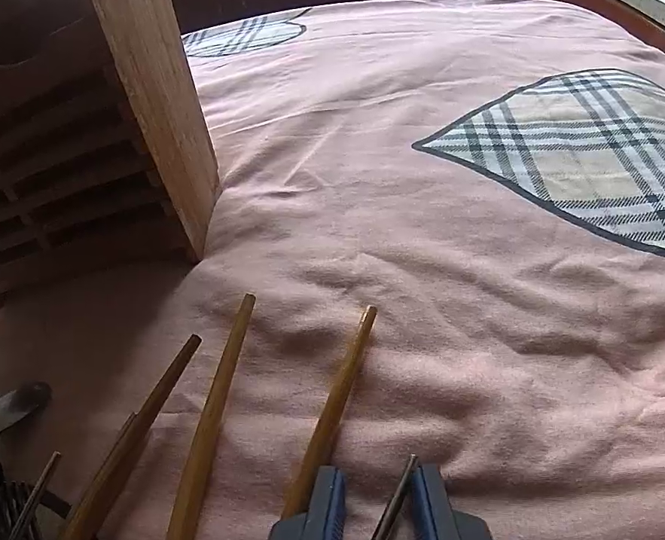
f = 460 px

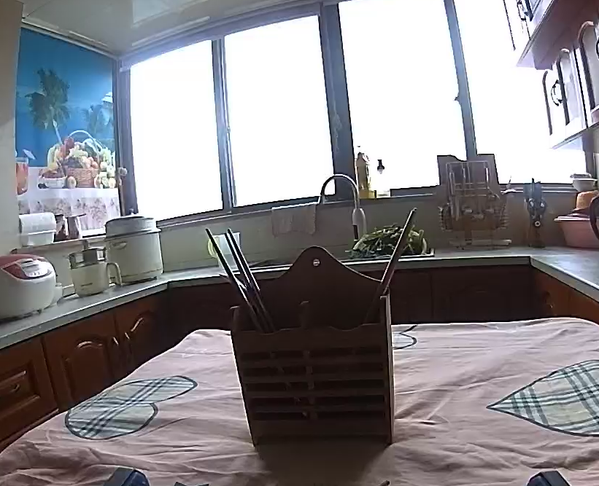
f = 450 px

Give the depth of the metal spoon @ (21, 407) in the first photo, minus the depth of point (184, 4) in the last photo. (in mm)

-2096

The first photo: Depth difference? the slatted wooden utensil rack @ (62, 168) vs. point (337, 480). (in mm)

55

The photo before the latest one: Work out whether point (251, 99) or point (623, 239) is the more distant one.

point (251, 99)

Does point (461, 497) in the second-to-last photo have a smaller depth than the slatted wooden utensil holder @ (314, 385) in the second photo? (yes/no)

Yes

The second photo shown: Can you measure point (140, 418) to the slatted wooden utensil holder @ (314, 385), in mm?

240

